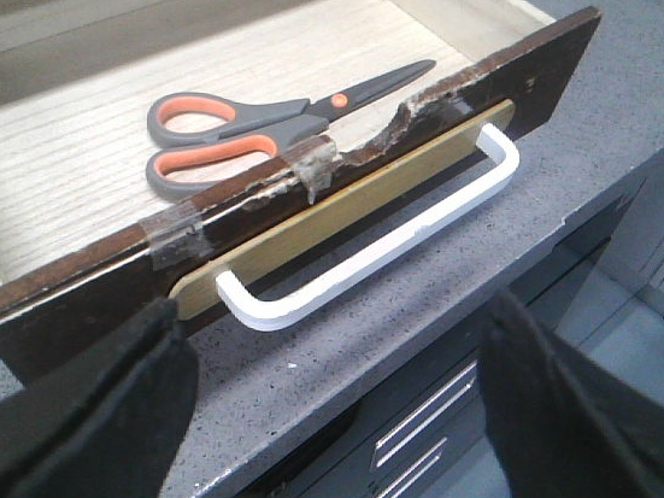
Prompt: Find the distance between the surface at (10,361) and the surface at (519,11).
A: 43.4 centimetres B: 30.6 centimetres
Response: B

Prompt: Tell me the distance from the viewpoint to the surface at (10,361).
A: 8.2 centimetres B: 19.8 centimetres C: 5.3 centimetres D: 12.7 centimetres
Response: B

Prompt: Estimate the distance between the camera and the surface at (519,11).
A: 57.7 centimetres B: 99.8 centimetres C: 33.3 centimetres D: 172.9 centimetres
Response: C

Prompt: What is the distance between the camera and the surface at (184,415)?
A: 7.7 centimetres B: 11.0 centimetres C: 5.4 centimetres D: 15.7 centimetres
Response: B

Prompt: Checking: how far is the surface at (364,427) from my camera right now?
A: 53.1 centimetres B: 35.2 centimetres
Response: A

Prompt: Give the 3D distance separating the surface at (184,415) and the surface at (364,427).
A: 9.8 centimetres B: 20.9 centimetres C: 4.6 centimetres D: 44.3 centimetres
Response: D

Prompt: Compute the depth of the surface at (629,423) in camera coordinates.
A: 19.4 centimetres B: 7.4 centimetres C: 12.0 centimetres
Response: B

